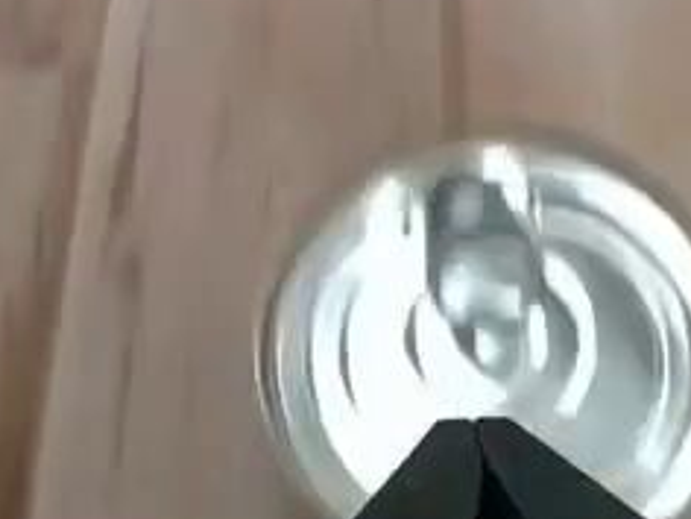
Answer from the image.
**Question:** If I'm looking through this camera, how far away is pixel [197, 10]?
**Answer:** 25.6 cm

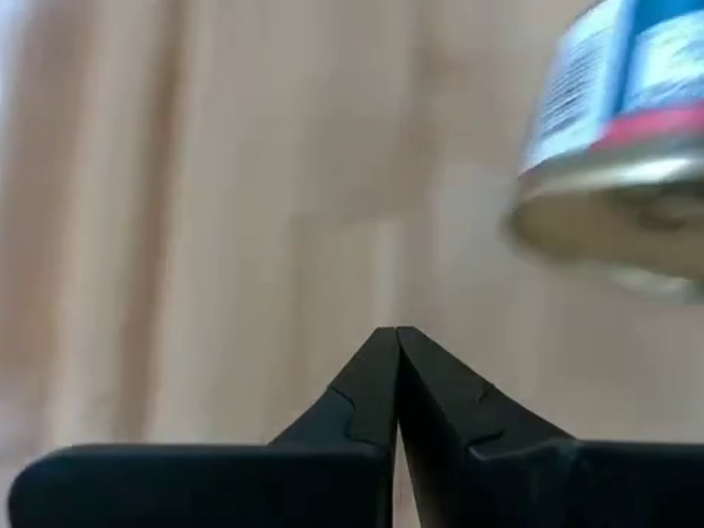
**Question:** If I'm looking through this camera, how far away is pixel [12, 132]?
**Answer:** 20.4 cm

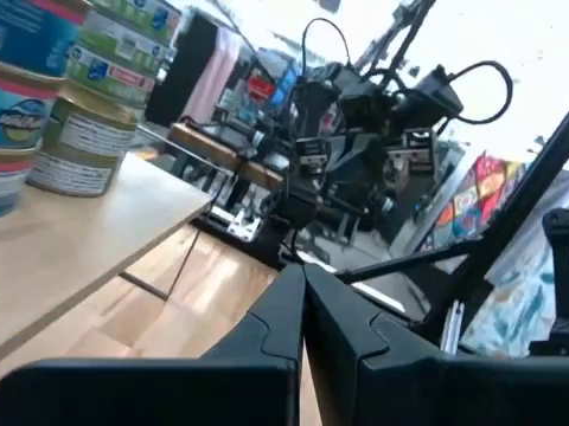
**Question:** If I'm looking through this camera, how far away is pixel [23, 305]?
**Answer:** 15.9 cm

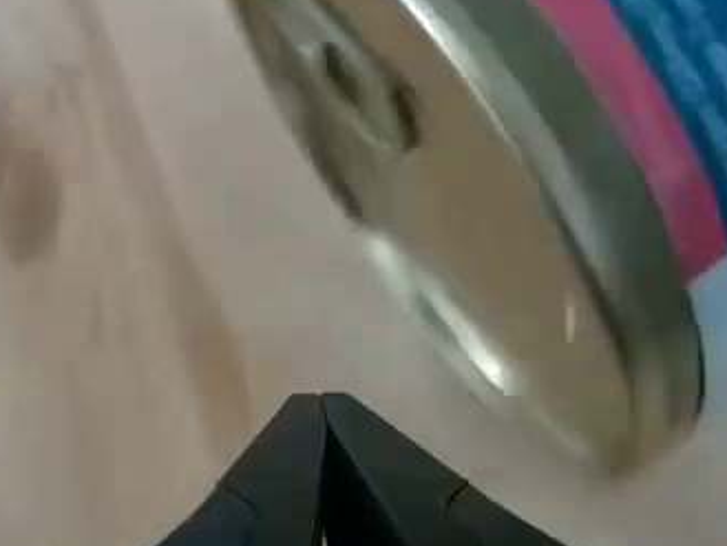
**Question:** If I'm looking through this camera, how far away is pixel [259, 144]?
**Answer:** 14.4 cm

